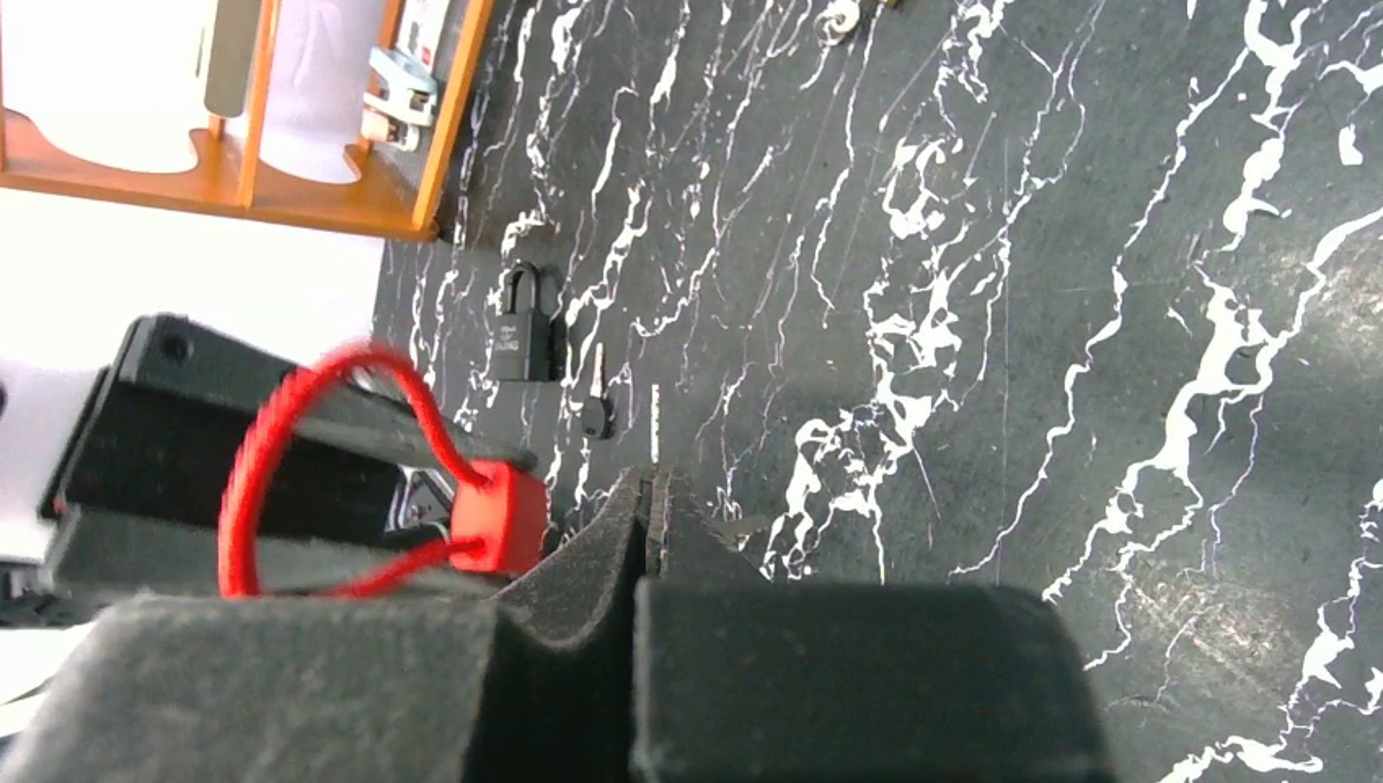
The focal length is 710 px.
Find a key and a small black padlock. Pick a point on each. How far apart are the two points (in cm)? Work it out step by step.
Key: at (597, 411), depth ≈ 46.3 cm
Small black padlock: at (521, 346), depth ≈ 49.4 cm
Difference in the image plane ≈ 7.3 cm
Depth difference = 49.4 − 46.3 = 3.1 cm
Distance = √(difference in the image plane² + depth difference²) = √(7.3² + 3.1²) = 7.9 cm
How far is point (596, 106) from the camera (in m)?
0.467
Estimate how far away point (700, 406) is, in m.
0.402
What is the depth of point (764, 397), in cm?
36.8
